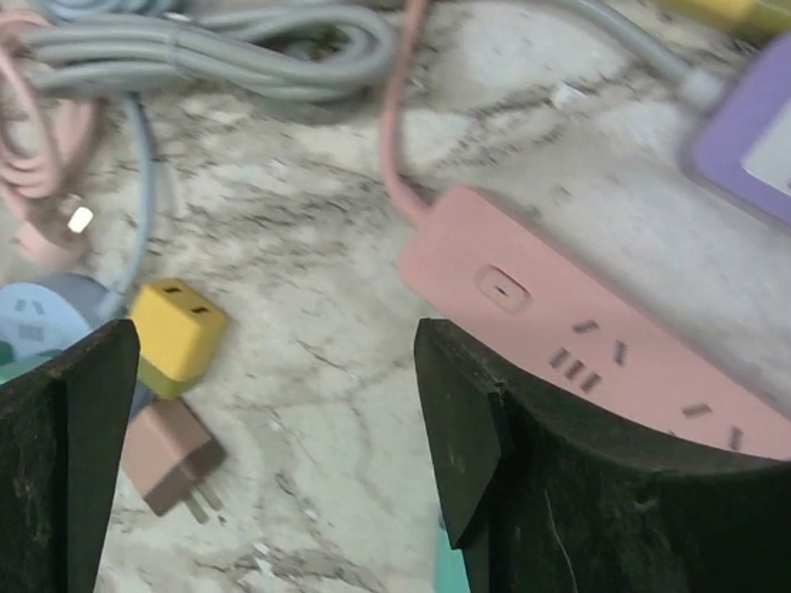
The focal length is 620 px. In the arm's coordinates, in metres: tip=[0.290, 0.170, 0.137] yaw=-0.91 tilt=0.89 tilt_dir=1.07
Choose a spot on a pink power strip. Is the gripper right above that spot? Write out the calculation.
Pink power strip: at (581, 323)
Going straight down, the gripper lands at: (397, 284)
Gap right in the image ~ 0.065 m
Gap up in the image ~ -0.010 m
Image right, in the arm's axes = (cos(yaw), sin(yaw)) = (cos(-0.91), sin(-0.91)) = (0.614, -0.790)
Image up, in the arm's axes = (-sin(yaw), cos(yaw)) = (0.790, 0.614)
Move = gap right * image right + gap up * image up = 0.065 * (0.614, -0.790) + (-0.010) * (0.790, 0.614) = (0.032, -0.057) m
Goal = tip + move = (0.290, 0.170) + (0.032, -0.057) = (0.322, 0.113) m
Distance to move = sqrt(0.032**2 + (-0.057)**2) = 0.065 m
Lined up (within 0.02 m)? 0.065 >= 0.02, so no
